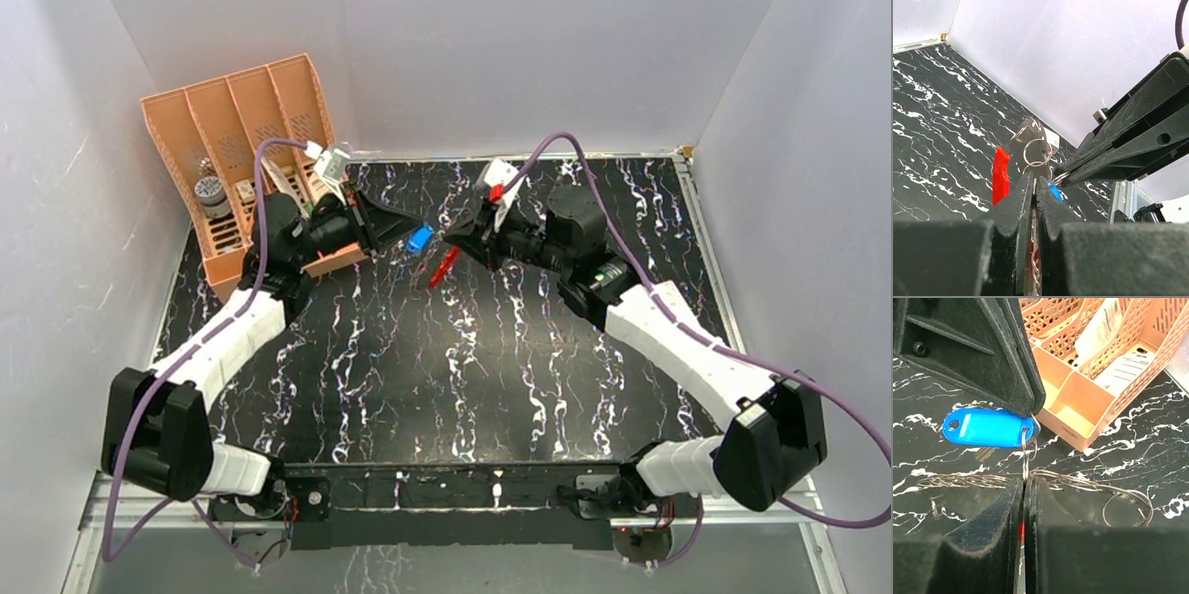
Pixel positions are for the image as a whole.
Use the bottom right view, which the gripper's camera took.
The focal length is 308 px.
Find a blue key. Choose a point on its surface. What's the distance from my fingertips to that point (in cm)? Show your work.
Where the fingertips would meet: pixel (1026, 482), depth ≈ 14.9 cm
Blue key: pixel (987, 427), depth ≈ 16.5 cm
Forward = object depth − fingertip depth = 16.5 − 14.9 = 1.6 cm
Right of the fingertips ≈ -2.1 cm
Down from the fingertips ≈ -2.8 cm
Total distance = √(forward² + right² + down²) = √(1.6² + (-2.1)² + (-2.8)²) = 3.8 cm
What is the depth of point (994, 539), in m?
0.07
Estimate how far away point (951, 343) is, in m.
0.17
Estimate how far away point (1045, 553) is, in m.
0.04
